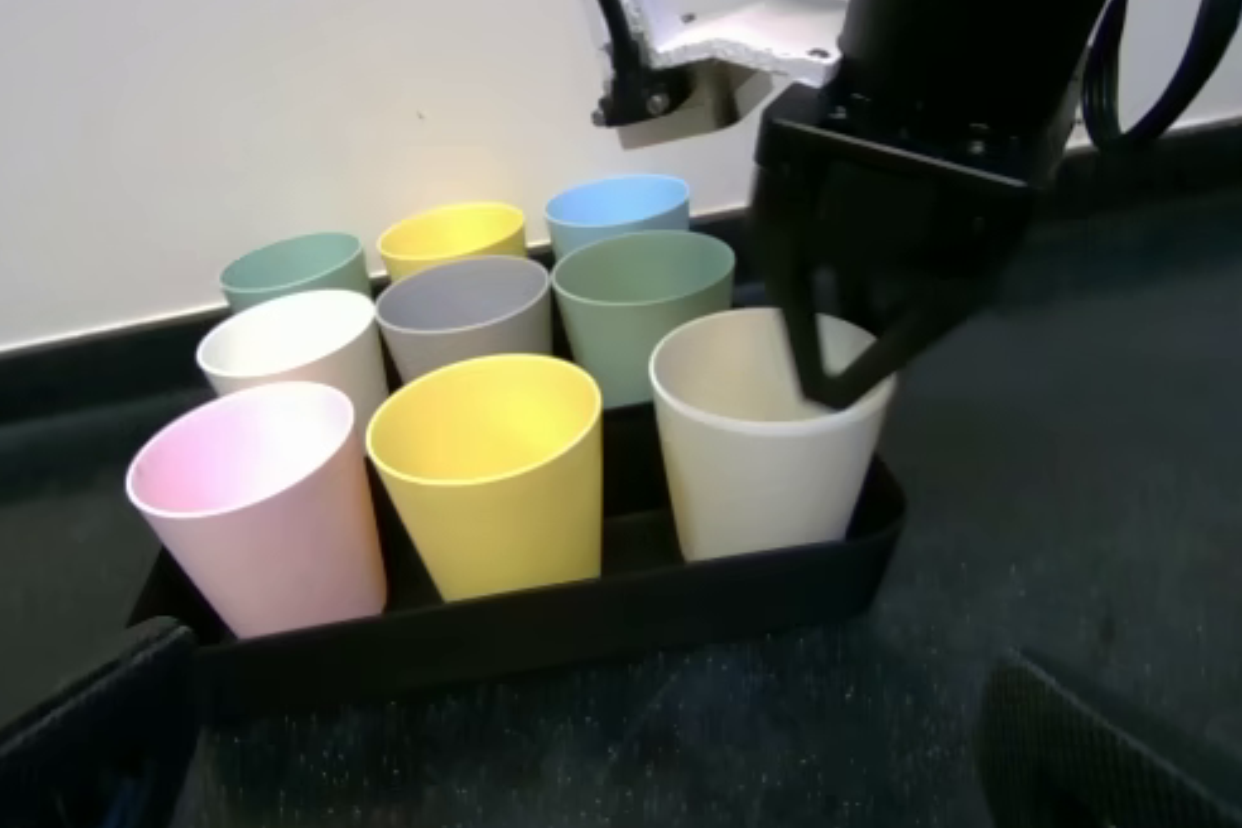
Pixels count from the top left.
(1) If a wiper moved rightward across the whole photo, which would it pass later, the yellow cup at (488, 430) or the pink cup at (268, 531)?
A: the yellow cup B: the pink cup
Solution: A
(2) If the picture were gradually cropped from its left side, which of the pink cup at (268, 531) or the white cup at (768, 455) would survive longer?
A: the white cup B: the pink cup
Solution: A
